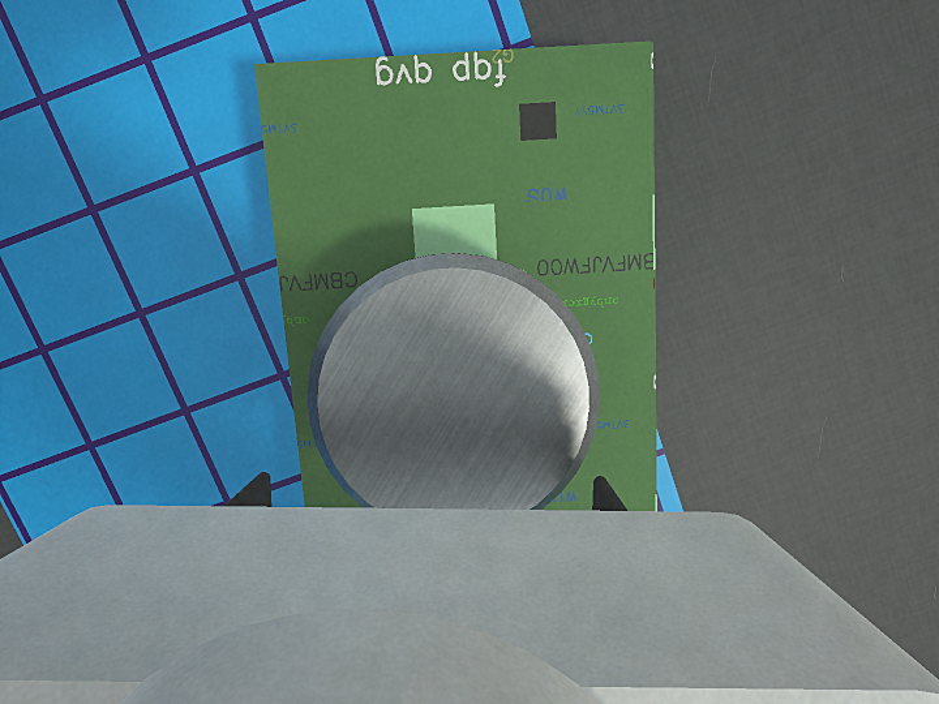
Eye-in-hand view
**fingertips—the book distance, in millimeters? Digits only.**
102

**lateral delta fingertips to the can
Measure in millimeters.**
right by 6

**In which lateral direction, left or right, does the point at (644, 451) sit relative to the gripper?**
right

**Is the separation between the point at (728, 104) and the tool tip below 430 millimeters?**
Yes.

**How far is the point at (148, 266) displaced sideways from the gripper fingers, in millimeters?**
left by 116

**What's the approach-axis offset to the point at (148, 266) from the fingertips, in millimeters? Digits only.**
66

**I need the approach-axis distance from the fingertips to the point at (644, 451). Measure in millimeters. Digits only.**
38

